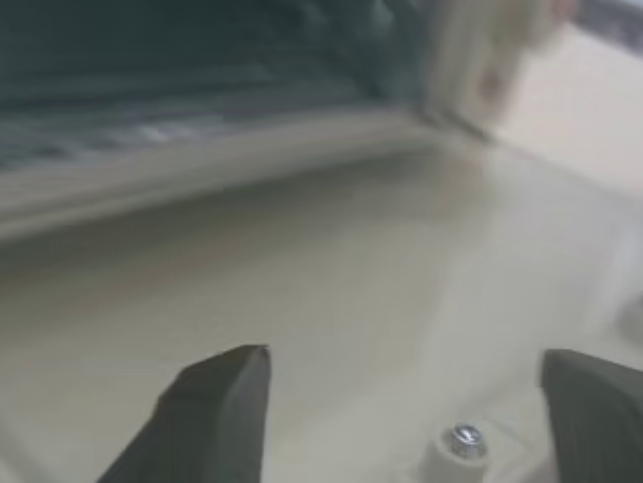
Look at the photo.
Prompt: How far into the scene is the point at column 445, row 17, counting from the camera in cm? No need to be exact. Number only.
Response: 35

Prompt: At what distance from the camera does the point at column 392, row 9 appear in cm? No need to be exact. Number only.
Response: 36

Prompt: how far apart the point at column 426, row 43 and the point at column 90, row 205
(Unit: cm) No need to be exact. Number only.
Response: 19

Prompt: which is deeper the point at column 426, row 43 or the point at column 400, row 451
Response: point at column 426, row 43

